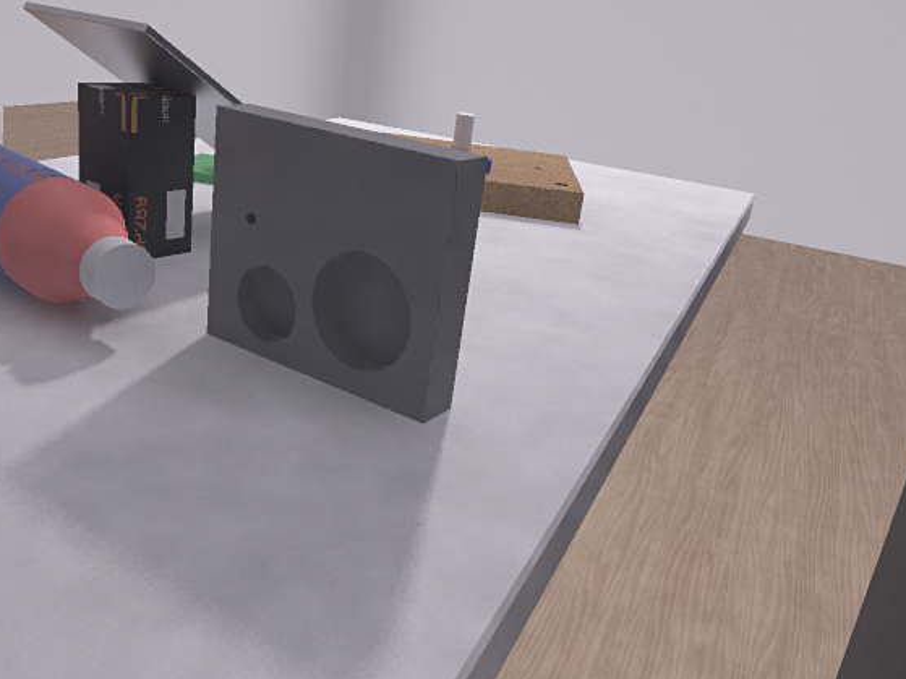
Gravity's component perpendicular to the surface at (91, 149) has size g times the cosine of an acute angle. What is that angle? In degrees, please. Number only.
90

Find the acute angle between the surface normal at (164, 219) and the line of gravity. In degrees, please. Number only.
90

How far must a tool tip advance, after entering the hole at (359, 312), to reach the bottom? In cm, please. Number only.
1

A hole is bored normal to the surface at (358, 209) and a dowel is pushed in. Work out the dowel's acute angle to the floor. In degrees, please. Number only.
0

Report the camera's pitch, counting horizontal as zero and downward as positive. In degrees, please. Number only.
21

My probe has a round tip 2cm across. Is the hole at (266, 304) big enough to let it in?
yep

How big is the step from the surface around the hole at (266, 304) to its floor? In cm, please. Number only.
1

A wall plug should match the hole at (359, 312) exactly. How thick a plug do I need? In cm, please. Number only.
5

